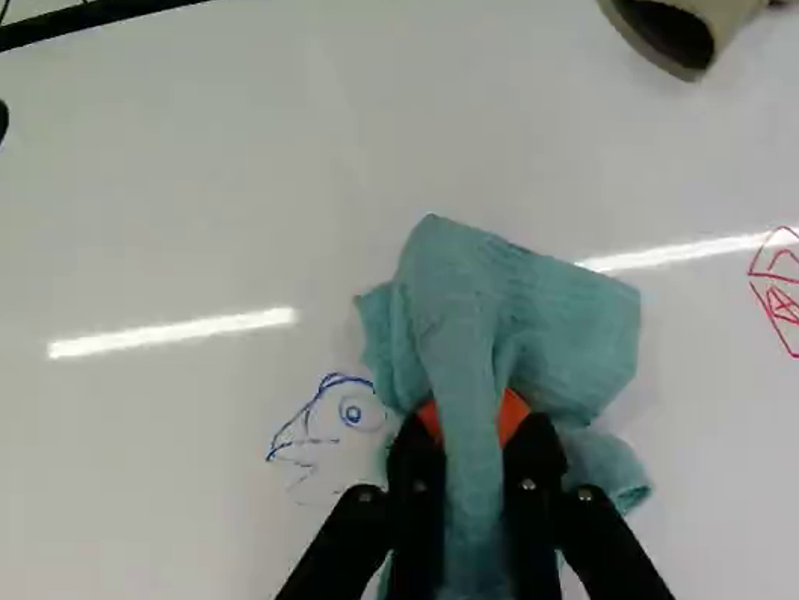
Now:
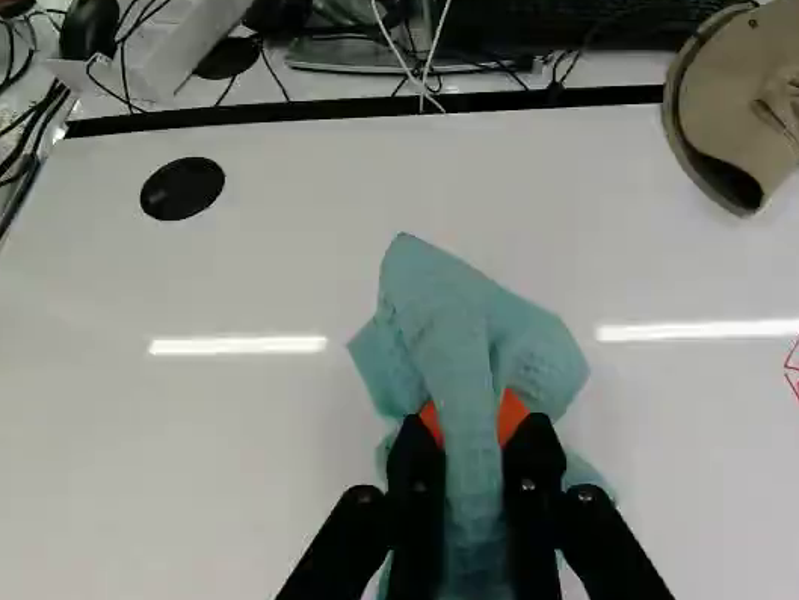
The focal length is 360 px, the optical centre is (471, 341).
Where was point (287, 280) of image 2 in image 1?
[86, 238]
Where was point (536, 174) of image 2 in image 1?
[418, 51]
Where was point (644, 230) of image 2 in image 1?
[564, 112]
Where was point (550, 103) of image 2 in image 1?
out of view
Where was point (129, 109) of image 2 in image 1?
out of view
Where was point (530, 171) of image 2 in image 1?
[409, 48]
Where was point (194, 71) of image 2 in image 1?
out of view
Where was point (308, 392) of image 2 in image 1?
[121, 386]
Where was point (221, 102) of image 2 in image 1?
[7, 22]
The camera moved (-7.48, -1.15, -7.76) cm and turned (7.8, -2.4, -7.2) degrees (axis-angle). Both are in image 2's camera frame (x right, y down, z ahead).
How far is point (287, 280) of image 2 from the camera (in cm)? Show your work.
Same point in image 1: (86, 238)
Lens distortion: too large to triangulate
Depth by eye ≈ 34.4 cm
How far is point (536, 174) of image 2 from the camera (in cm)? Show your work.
Same point in image 1: (418, 51)
Lens distortion: small
Corrected for the turn = (418, 51) rotated by (-7.8, 2.4, 7.2) degrees = (468, 122)
Parallax in x = 468 - 536 = -68 px
Pixels from centre = 468 - 471 = -3 px
Depth = (focal length × move right - pixels from centre × move ahead) / parallax = (360 × (-7.48) - (-3) × (-7.76)) / (-68) = (-2692.8 - 23.28) / (-68) = -2716.08 / (-68) = 39.9 cm
